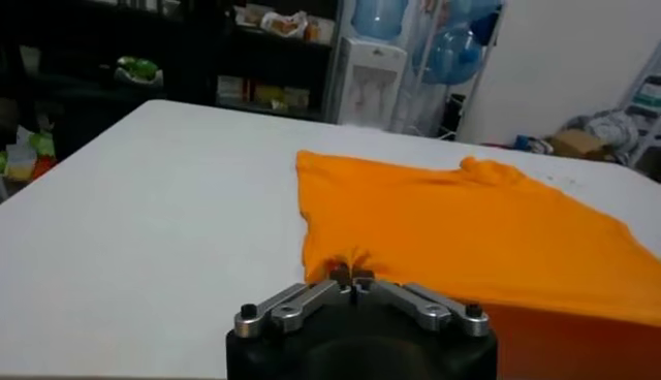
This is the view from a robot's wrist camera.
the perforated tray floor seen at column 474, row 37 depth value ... not in view
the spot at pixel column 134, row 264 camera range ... 12.5 inches
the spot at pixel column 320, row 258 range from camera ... 14.3 inches
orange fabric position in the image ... column 465, row 227
